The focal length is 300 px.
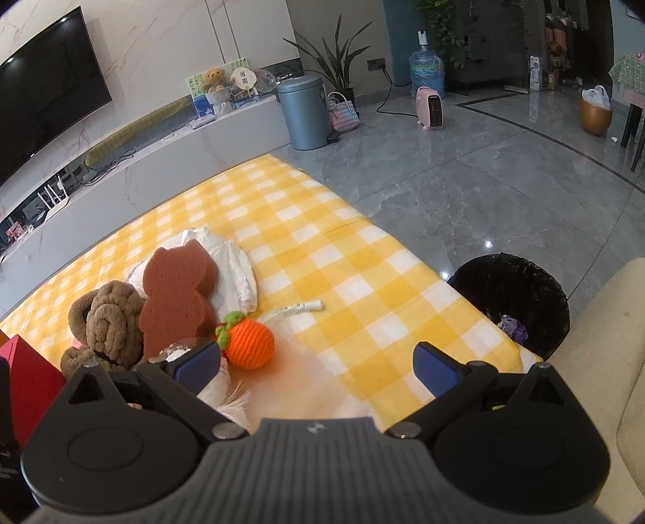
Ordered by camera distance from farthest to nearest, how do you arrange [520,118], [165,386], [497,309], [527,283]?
[520,118], [497,309], [527,283], [165,386]

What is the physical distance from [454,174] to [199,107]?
1.471m

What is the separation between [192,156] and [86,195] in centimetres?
66.3

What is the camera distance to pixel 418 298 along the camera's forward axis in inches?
10.41

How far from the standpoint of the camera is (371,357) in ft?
0.773

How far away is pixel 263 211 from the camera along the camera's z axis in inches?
16.52

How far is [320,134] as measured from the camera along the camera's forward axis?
155.4 cm

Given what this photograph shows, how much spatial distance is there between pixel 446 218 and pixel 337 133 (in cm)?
97.6

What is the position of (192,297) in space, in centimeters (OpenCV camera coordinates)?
(-11.0, 2.1, 25.2)

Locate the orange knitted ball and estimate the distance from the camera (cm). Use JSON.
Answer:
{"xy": [250, 342], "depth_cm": 22.4}

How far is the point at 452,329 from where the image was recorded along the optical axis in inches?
9.25

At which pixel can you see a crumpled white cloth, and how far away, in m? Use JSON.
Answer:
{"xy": [234, 261], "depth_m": 0.310}

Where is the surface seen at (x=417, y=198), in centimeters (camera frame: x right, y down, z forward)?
(37.0, -27.5, 106.5)

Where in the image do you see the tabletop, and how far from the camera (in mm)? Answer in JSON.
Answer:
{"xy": [355, 258], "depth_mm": 317}

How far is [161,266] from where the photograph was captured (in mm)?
270

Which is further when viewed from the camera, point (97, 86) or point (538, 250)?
point (97, 86)

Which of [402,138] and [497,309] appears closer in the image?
[497,309]

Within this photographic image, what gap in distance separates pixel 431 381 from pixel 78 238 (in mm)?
1949

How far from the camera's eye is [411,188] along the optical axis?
1.122 m

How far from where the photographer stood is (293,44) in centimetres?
150.7
